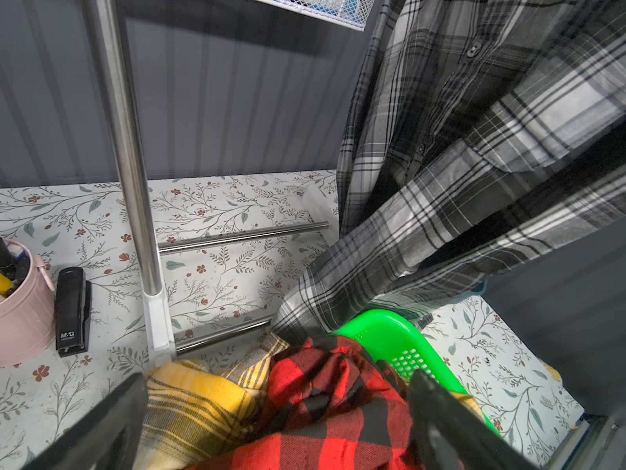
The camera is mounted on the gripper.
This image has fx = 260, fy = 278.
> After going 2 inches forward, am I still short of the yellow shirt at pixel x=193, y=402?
yes
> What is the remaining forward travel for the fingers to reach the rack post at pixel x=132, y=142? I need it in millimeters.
148
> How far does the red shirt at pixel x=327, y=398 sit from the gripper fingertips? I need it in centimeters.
17.7
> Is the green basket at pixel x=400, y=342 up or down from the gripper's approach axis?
down
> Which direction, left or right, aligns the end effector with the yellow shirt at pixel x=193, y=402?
left
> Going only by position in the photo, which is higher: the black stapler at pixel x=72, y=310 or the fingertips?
the black stapler at pixel x=72, y=310
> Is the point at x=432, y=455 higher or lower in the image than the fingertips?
lower
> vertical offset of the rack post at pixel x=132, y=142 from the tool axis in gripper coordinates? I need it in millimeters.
up by 56
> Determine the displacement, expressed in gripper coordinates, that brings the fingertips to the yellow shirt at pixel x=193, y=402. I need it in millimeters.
left by 76, down by 149 and forward by 88
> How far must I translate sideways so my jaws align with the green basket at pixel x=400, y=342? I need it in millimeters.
right by 182
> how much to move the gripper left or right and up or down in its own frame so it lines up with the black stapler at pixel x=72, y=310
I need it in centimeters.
left by 25.7 and down by 14.2
